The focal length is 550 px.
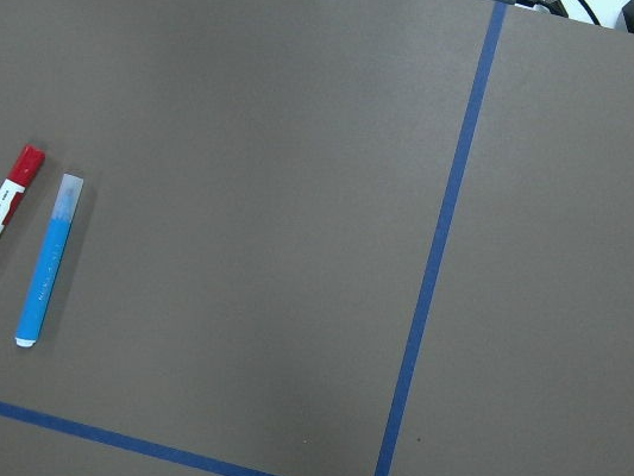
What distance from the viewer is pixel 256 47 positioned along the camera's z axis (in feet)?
1.431

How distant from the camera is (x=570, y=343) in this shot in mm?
416

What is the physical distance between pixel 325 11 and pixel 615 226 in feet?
0.919

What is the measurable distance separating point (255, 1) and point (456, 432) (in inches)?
14.48

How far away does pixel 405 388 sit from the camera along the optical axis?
1.351 feet

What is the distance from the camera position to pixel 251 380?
41.1 centimetres

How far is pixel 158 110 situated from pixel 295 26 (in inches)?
4.98

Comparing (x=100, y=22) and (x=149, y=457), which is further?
(x=100, y=22)

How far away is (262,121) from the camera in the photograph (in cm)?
43.0

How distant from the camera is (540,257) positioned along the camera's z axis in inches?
16.64

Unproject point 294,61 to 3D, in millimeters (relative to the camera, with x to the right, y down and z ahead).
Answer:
(-18, -139, 435)

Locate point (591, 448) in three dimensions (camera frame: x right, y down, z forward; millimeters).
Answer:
(204, 156, 409)

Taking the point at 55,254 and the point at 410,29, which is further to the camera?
the point at 410,29

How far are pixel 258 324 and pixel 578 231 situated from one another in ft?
0.834

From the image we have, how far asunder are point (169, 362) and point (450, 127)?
0.922 feet

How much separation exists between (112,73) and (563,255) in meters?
0.378

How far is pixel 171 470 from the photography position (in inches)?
15.90

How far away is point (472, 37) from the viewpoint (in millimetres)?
439

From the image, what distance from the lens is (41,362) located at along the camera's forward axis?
0.410 metres

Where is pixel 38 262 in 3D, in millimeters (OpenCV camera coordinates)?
(-210, 18, 409)
